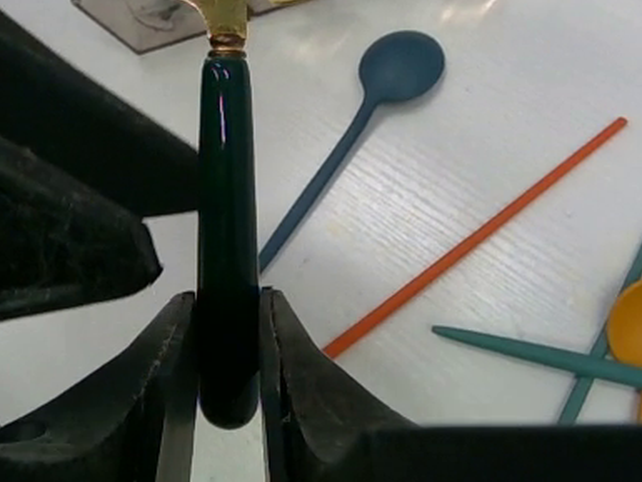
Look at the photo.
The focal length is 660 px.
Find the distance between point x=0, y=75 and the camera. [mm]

approx. 136 millimetres

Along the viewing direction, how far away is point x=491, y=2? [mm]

approx. 337 millimetres

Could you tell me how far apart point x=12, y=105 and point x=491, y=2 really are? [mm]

approx. 267 millimetres

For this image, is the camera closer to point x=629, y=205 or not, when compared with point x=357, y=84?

yes

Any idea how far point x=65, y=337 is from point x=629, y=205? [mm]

approx. 296 millimetres

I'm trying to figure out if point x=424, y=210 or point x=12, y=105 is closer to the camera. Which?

point x=12, y=105

